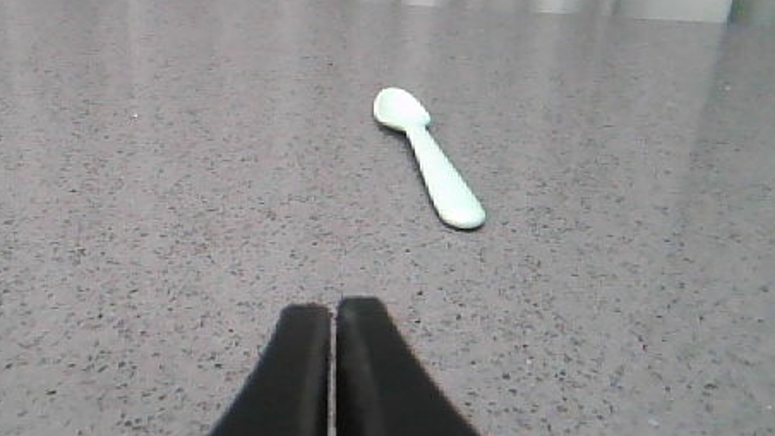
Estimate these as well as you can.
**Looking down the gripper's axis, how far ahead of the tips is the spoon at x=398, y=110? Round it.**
0.37 m

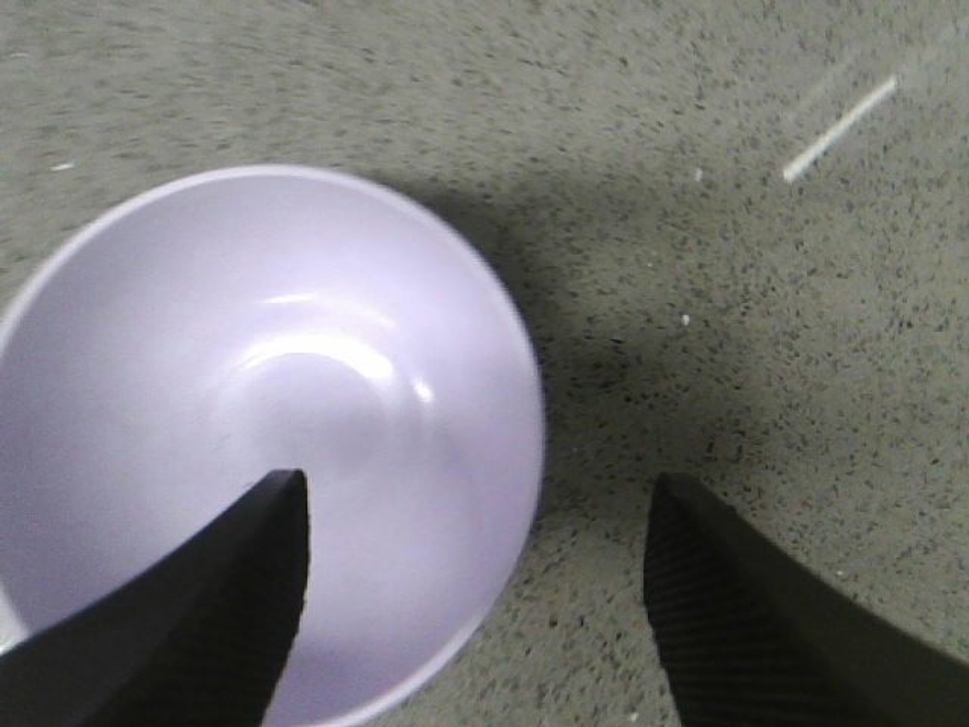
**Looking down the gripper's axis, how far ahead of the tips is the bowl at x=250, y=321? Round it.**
0.11 m

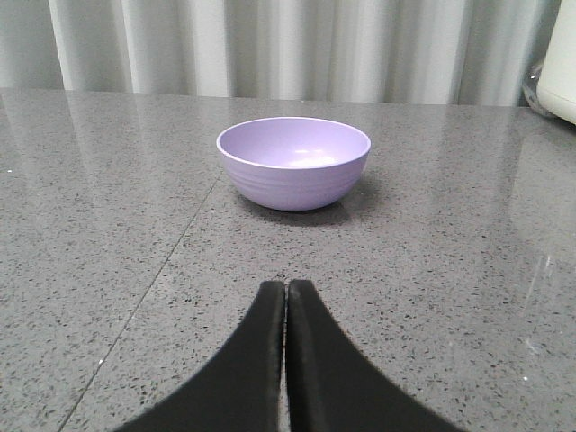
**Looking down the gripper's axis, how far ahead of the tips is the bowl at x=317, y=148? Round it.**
0.33 m

